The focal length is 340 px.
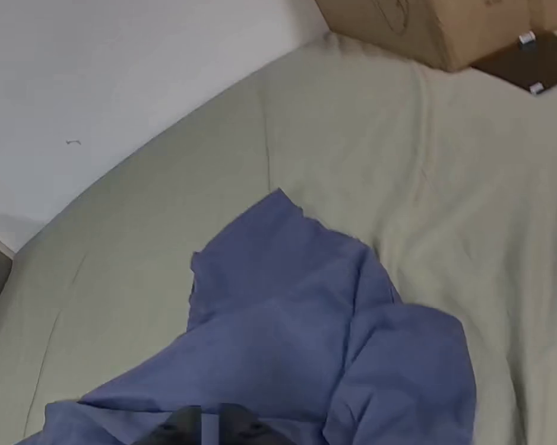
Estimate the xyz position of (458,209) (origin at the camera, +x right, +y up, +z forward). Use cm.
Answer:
(20.7, 2.0, 35.9)

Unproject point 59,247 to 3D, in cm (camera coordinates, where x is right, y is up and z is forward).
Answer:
(-64.6, -5.8, 85.3)

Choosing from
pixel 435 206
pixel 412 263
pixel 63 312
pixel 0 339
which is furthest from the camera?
pixel 0 339

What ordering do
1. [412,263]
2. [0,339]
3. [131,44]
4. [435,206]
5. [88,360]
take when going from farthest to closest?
[131,44] → [0,339] → [88,360] → [435,206] → [412,263]

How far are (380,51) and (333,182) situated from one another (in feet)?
1.549

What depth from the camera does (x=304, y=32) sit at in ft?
3.340

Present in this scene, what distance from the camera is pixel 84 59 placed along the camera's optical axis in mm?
865

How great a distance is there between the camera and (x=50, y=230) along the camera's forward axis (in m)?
1.029

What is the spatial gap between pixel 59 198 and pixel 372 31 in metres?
1.177

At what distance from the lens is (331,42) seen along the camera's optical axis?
92.1cm

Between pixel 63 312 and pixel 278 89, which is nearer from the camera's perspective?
pixel 63 312

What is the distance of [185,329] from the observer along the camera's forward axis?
0.397 metres

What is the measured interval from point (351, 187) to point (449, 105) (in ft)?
0.752

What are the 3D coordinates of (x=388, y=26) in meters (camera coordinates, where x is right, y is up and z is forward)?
(0.264, 0.438, 0.670)

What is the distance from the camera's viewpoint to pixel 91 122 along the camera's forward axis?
0.985 meters

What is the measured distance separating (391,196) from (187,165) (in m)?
0.495

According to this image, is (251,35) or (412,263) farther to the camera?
(251,35)

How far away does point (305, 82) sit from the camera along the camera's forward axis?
0.785 m

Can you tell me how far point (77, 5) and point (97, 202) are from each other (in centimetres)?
63.3

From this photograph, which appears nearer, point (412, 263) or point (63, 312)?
point (412, 263)

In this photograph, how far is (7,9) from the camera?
2.218 ft

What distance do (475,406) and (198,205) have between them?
1.728 feet

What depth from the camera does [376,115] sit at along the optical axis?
0.554 metres
